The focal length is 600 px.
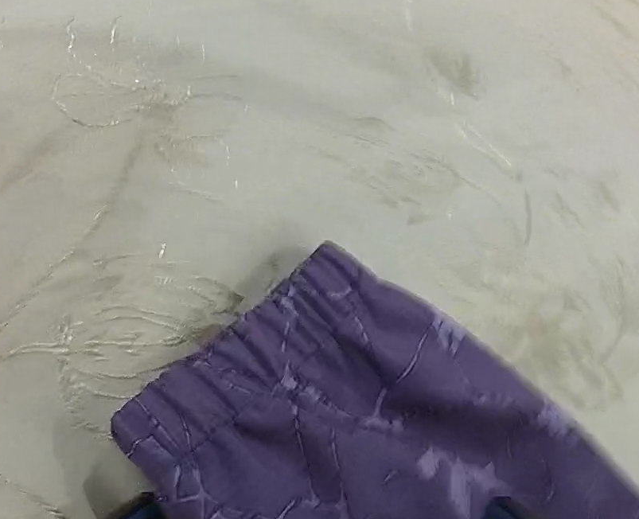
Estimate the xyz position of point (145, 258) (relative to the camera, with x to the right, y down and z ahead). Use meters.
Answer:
(-0.046, -0.001, 0.153)

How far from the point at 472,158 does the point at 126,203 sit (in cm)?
16.8

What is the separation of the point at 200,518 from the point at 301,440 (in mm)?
32

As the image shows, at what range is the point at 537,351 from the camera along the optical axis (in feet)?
0.69

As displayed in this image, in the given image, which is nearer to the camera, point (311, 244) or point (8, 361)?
point (8, 361)

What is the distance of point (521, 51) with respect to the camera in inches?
15.97

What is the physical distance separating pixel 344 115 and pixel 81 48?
0.342ft

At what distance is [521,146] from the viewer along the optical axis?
30.5 cm

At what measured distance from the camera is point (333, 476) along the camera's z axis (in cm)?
13.3

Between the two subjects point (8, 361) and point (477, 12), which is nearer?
point (8, 361)

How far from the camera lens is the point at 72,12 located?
19.3 cm

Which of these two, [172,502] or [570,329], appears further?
[570,329]

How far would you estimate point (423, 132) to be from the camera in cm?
25.8

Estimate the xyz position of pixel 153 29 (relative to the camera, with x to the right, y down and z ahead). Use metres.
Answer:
(-0.062, -0.090, 0.207)

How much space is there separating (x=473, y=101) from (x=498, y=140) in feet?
0.09

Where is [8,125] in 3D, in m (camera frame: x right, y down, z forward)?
(-0.090, -0.043, 0.153)

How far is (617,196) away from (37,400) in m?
0.34

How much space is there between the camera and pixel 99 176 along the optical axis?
160 mm

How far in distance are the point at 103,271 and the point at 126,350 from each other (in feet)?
0.07

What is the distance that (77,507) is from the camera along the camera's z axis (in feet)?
0.36

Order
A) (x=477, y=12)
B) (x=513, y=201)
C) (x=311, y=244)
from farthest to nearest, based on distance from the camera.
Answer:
(x=477, y=12), (x=513, y=201), (x=311, y=244)

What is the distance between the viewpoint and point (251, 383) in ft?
0.45

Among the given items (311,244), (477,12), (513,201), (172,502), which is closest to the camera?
(172,502)
